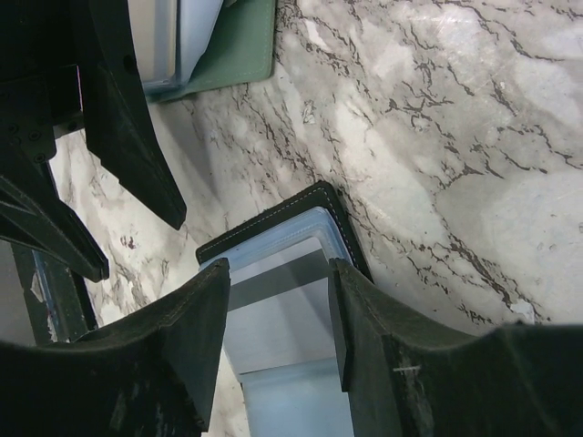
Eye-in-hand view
axial distance tip to the green wallet: 11.1 cm
lateral move to align with the green wallet: 2.4 cm to the left
